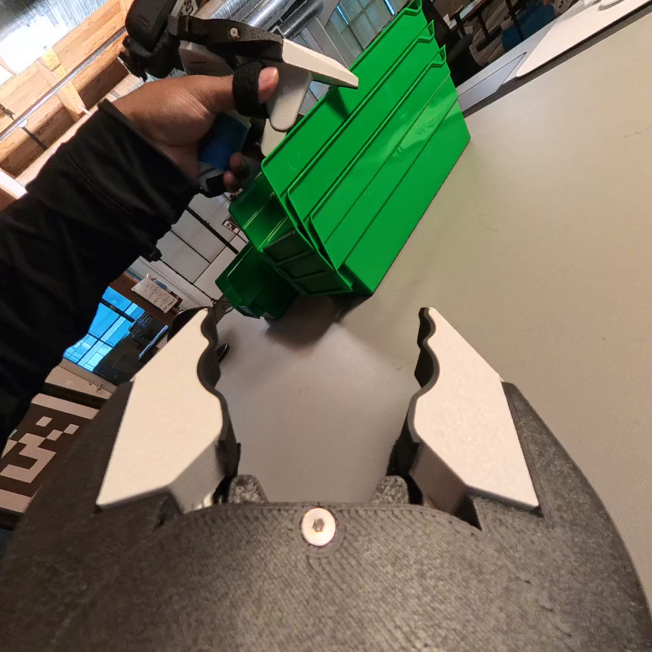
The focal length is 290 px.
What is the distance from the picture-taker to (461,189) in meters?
0.312

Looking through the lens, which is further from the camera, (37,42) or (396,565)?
(37,42)

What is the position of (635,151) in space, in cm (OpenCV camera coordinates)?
(19.1, -10.8, 18.5)

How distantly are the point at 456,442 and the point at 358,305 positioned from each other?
0.240 meters

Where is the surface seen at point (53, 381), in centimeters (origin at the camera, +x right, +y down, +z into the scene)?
(-311.5, 63.4, 318.3)

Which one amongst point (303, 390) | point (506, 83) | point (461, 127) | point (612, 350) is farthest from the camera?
point (506, 83)

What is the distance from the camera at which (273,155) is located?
220mm

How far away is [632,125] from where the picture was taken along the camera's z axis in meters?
0.200

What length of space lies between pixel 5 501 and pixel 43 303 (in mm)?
487

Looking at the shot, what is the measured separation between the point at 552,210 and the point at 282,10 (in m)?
7.294

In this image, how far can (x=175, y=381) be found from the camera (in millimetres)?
83

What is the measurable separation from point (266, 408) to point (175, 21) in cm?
34.1

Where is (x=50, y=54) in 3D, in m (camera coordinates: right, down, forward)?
(-2.575, -2.523, 2.639)

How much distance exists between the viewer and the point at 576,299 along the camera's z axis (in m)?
0.151

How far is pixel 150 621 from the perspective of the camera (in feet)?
0.128

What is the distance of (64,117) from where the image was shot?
3846mm

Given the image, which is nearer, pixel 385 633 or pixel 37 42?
pixel 385 633

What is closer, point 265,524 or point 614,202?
point 265,524

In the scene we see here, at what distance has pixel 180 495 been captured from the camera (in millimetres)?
60

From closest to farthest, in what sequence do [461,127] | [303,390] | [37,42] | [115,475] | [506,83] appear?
[115,475]
[303,390]
[461,127]
[506,83]
[37,42]

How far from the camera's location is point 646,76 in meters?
0.221

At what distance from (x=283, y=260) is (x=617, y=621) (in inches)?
11.24

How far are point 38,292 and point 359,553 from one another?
32.9 centimetres
